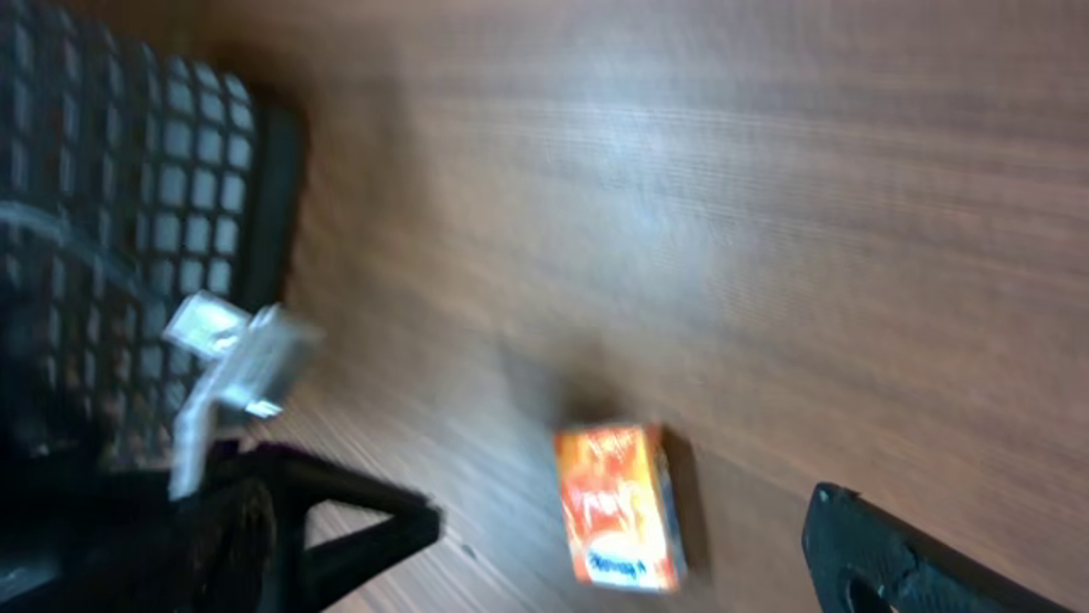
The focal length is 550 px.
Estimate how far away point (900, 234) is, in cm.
21.0
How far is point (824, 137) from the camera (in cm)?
22.5
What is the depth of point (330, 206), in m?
0.446
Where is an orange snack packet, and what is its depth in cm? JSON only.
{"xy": [615, 475], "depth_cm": 25.4}
